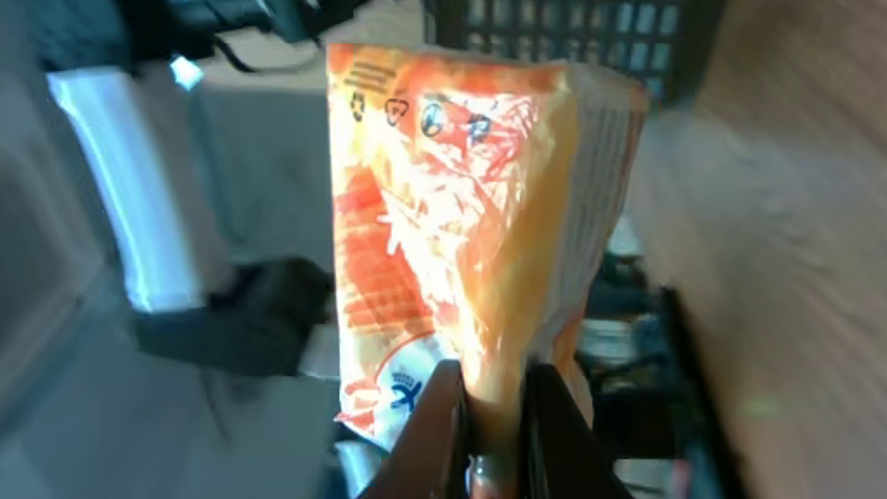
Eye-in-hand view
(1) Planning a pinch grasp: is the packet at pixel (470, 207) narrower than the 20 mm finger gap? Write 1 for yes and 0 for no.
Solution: 0
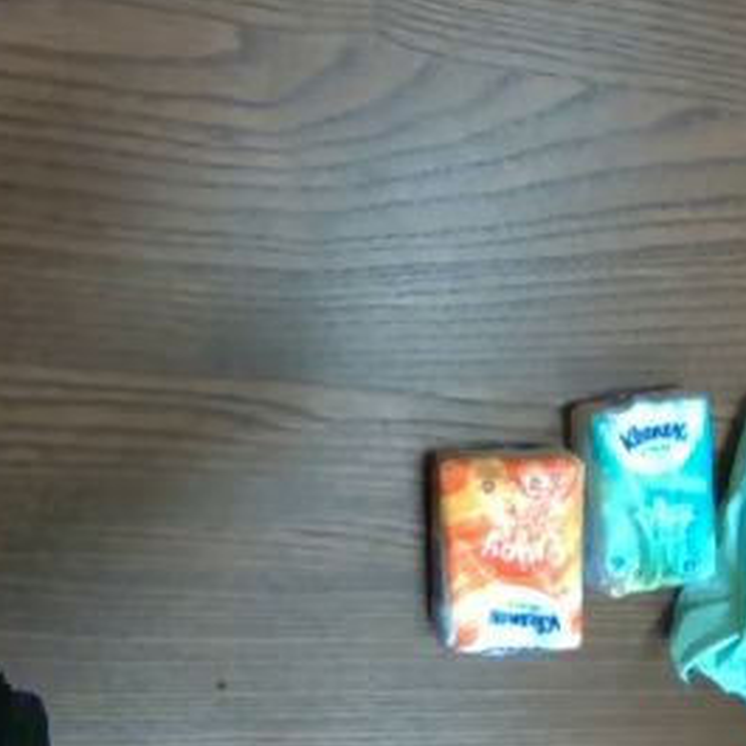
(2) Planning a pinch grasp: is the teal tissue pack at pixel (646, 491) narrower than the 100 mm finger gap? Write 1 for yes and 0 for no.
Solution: 1
